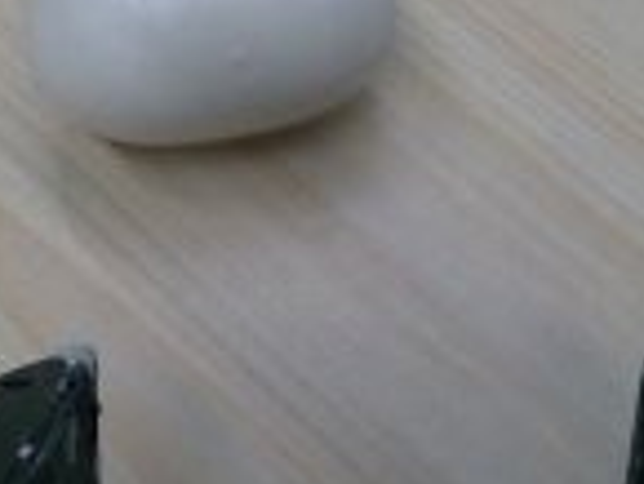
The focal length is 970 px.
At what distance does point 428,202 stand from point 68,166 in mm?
55

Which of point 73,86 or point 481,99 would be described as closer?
point 73,86

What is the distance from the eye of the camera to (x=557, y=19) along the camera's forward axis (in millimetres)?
164

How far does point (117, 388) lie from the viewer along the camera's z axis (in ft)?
0.43

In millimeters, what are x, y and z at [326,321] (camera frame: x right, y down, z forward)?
(1, 12, 138)

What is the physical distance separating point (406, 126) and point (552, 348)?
4.1cm

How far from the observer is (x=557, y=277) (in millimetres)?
144

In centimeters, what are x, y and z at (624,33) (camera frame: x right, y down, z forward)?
(4.9, -3.3, 16.4)

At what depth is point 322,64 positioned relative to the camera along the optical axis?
131 mm

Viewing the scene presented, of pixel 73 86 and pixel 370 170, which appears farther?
pixel 370 170

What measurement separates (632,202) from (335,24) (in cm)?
5.4

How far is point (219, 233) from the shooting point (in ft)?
0.47

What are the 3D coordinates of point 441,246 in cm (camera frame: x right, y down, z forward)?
(1.8, 0.1, 14.5)

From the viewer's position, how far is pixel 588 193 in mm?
150

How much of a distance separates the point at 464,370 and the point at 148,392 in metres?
0.04

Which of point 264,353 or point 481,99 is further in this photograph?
point 481,99

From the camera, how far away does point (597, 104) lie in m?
0.16

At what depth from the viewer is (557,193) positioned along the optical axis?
150 mm

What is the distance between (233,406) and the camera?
13.2 centimetres

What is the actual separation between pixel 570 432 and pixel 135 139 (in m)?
0.07

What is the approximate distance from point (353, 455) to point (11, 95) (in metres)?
0.08
